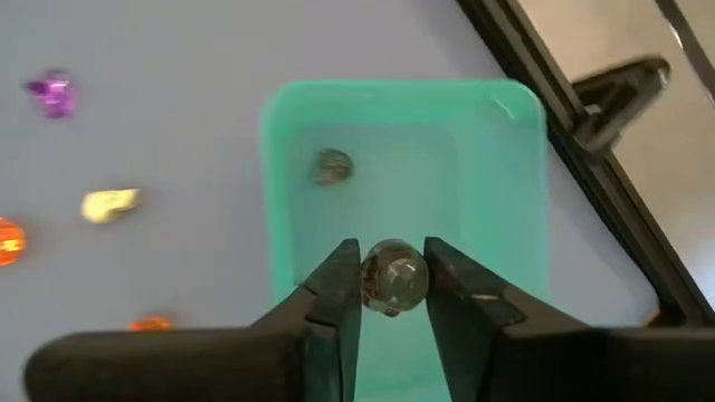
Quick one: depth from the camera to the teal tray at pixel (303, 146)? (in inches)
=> 8.3
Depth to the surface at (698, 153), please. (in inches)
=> 39.6
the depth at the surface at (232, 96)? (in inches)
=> 8.0
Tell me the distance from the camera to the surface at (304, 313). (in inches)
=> 2.5
